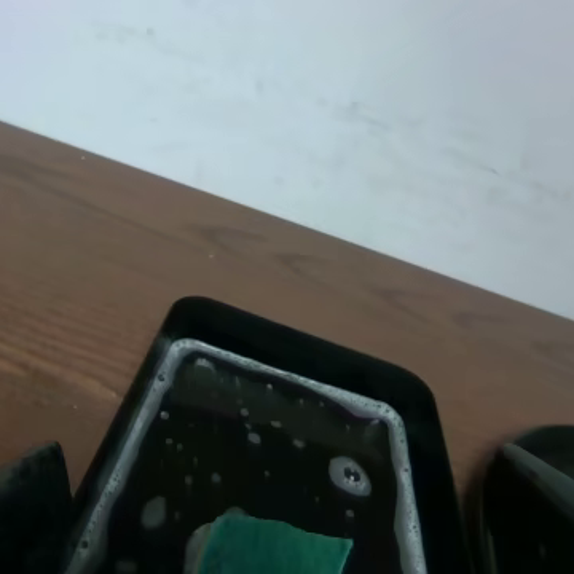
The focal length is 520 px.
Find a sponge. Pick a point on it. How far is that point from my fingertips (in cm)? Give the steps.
Where the fingertips would meet: at (272, 472), depth: about 9.5 cm
Sponge: at (254, 544), depth: about 22.6 cm
Forward = object depth - fingertip depth = 22.6 - 9.5 = 13.1 cm
Right of the fingertips: about -0.9 cm
Down from the fingertips: about 7.8 cm
Distance = sqrt(forward^2 + right^2 + down^2) = sqrt(13.1^2 + (-0.9)^2 + 7.8^2) = 15.3 cm
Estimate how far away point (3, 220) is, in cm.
40.7
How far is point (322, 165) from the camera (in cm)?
56.1
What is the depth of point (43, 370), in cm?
30.2
